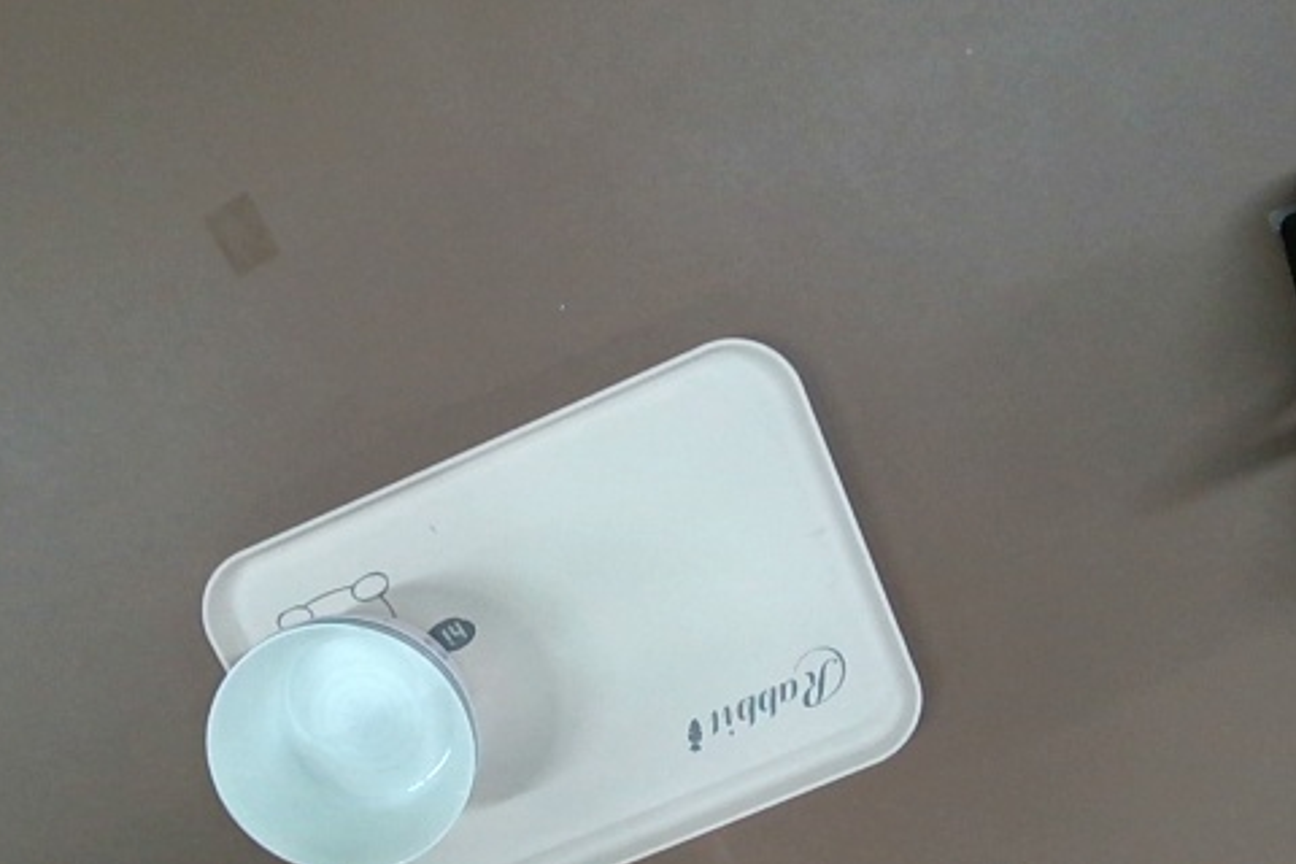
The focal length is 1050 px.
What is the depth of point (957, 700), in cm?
51.7
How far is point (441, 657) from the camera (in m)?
0.470
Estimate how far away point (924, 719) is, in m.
0.519
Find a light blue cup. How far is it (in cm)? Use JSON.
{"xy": [341, 727], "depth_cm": 50.5}
